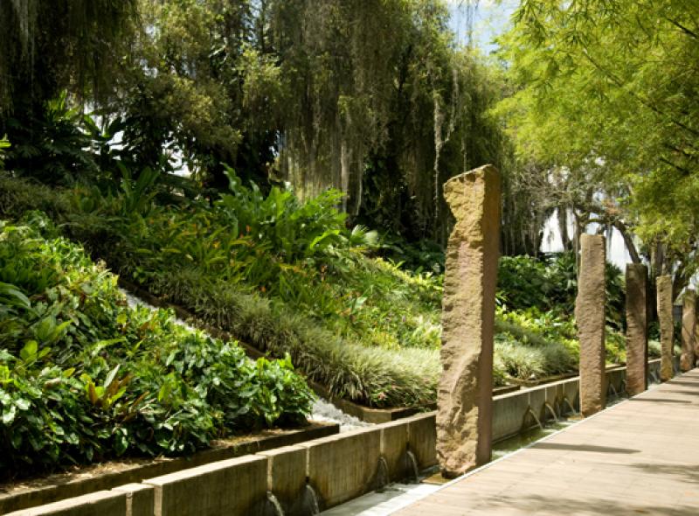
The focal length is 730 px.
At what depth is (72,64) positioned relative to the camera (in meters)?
12.6

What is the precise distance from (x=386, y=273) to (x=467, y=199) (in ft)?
28.3

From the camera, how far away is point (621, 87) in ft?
39.7

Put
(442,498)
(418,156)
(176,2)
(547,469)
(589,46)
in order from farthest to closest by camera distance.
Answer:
(418,156)
(176,2)
(589,46)
(547,469)
(442,498)

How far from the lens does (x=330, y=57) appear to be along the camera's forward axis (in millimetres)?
15969

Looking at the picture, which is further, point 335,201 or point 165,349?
point 335,201

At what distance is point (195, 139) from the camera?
16.3 metres

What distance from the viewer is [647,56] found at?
1198 centimetres

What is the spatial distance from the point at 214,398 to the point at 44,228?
419cm

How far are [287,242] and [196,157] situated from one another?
21.8 ft

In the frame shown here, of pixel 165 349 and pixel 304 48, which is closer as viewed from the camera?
pixel 165 349

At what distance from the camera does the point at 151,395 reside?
4773 millimetres

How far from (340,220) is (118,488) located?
30.7 ft

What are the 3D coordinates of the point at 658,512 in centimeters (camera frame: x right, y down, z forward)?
(192, 159, 457)

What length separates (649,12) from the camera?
10.2 m

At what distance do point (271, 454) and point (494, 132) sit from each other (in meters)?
17.1

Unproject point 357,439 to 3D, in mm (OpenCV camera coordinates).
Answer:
(62, 1359, 5500)

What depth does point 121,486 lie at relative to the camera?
12.0 ft

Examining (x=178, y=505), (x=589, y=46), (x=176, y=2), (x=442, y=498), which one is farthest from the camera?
(x=176, y=2)

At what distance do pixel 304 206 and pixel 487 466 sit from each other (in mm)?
6907

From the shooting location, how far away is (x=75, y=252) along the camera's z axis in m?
7.95

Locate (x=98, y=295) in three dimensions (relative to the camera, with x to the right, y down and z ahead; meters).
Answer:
(-2.20, 0.32, 6.42)
